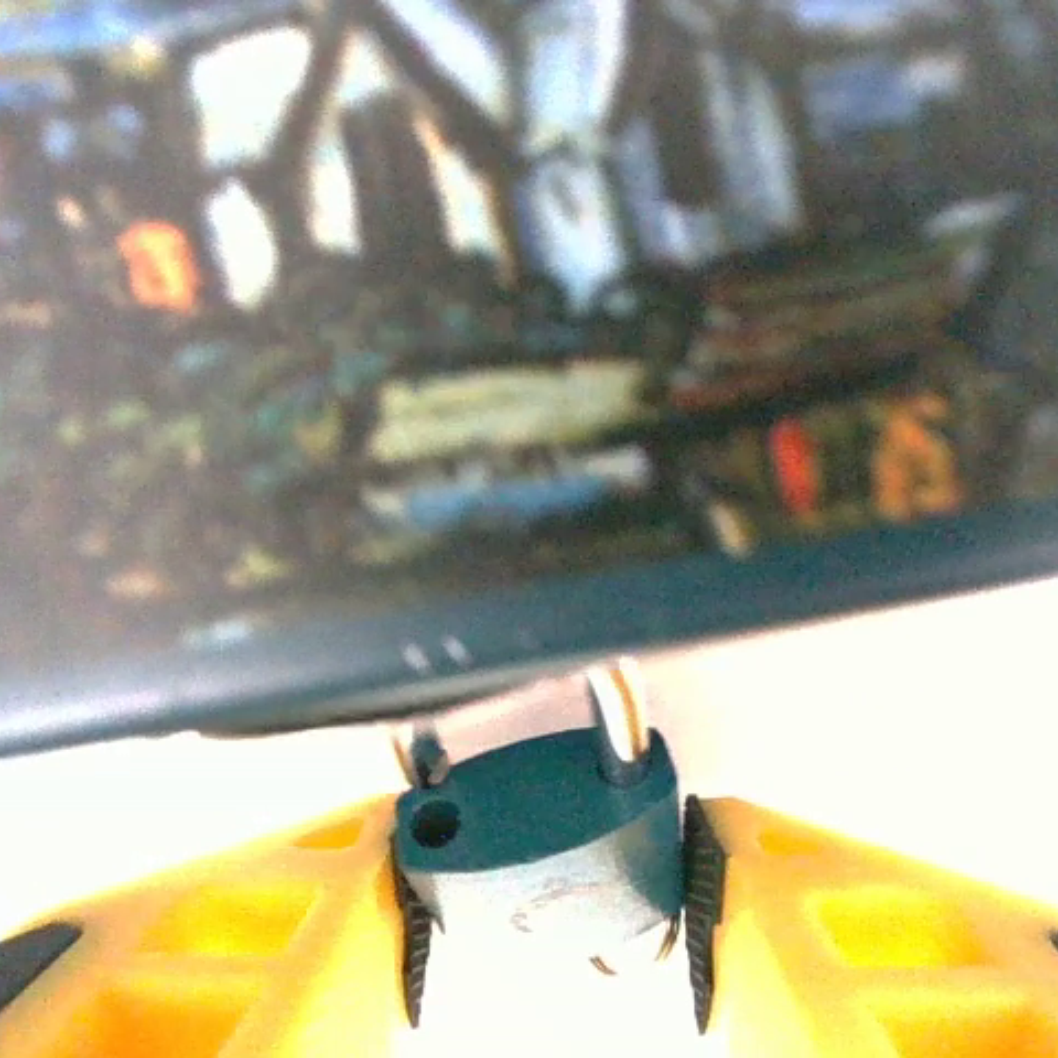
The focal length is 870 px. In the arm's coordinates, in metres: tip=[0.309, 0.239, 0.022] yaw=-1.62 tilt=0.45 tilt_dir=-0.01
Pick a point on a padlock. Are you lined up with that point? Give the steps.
Padlock: pixel (543, 821)
Where the gripper would land: (561, 838)
Offset right in the image ≈ -0.001 m
Offset up in the image ≈ 0.009 m
Image right, in the arm's axes = (cos(yaw), sin(yaw)) = (cos(-1.62), sin(-1.62)) = (-0.049, -0.999)
Image up, in the arm's axes = (-sin(yaw), cos(yaw)) = (0.999, -0.049)
Move = offset right × image right + offset up × image up = -0.001 × (-0.049, -0.999) + 0.009 × (0.999, -0.049) = (0.009, 0.001) m
New position = tip + move = (0.309, 0.239) + (0.009, 0.001) = (0.318, 0.240) m
Distance to move = √(0.009² + 0.001²) = 0.009 m
Lined up (within 0.02 m)? 0.009 < 0.02, so yes
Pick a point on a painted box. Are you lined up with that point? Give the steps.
Painted box: pixel (510, 331)
Where the gripper would land: (561, 838)
Offset right in the image ≈ -0.001 m
Offset up in the image ≈ 0.041 m
Image right, in the arm's axes = (cos(yaw), sin(yaw)) = (cos(-1.62), sin(-1.62)) = (-0.049, -0.999)
Image up, in the arm's axes = (-sin(yaw), cos(yaw)) = (0.999, -0.049)
Move = offset right × image right + offset up × image up = -0.001 × (-0.049, -0.999) + 0.041 × (0.999, -0.049) = (0.041, -0.001) m
New position = tip + move = (0.309, 0.239) + (0.041, -0.001) = (0.350, 0.238) m
Distance to move = √(0.041² + (-0.001)²) = 0.041 m
Lined up (within 0.02 m)? 0.041 ≥ 0.02, so no
